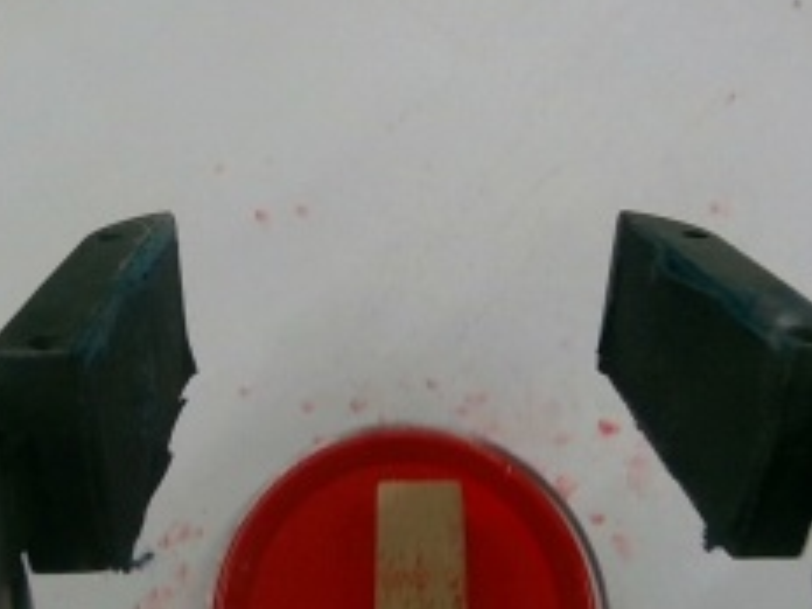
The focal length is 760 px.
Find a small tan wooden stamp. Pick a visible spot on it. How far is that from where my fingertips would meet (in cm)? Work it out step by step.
Where the fingertips would meet: at (391, 286), depth ≈ 10.8 cm
Small tan wooden stamp: at (421, 586), depth ≈ 13.8 cm
Ahead = object depth − fingertip depth = 13.8 − 10.8 = 3.0 cm
Right of the fingertips ≈ 0.7 cm
Down from the fingertips ≈ 5.3 cm
Distance = √(ahead² + right² + down²) = √(3.0² + 0.7² + 5.3²) = 6.1 cm
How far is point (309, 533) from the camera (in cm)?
15.9
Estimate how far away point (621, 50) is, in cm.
22.0
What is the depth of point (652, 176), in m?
0.199
